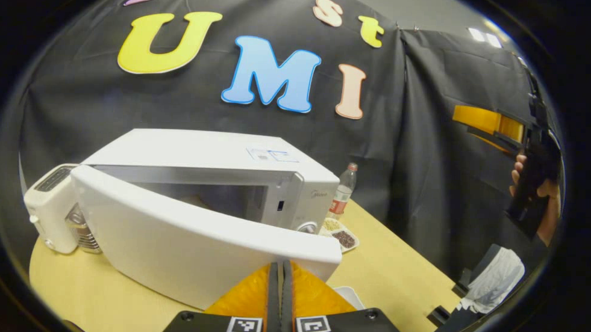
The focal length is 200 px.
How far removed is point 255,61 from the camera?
0.591 meters

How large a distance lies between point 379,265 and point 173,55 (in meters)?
0.998

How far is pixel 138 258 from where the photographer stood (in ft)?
0.446

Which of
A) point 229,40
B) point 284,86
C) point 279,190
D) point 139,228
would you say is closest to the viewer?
point 139,228

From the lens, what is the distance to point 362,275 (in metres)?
0.423

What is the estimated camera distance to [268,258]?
0.429 ft

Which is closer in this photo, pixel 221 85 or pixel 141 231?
pixel 141 231

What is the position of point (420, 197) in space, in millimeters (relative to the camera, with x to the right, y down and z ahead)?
(718, 187, 916)

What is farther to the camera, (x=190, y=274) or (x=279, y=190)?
(x=279, y=190)

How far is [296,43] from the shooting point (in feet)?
2.101

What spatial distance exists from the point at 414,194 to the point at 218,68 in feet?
3.743

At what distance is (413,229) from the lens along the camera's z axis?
912 millimetres

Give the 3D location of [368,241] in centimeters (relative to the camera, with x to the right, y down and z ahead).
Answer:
(26.6, 29.6, 59.7)

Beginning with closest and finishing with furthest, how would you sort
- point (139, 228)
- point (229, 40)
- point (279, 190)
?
1. point (139, 228)
2. point (279, 190)
3. point (229, 40)

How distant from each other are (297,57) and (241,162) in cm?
61.6

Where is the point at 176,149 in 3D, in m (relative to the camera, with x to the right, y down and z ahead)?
(-0.210, -0.037, 0.297)

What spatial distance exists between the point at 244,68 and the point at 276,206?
552 millimetres

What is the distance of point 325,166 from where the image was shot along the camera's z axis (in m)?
0.870

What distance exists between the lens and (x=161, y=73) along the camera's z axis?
0.437 metres

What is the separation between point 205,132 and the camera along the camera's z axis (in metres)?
0.458

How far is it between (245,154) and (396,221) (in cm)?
104.5

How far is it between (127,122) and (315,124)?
0.720 metres

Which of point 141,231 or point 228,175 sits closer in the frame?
point 141,231
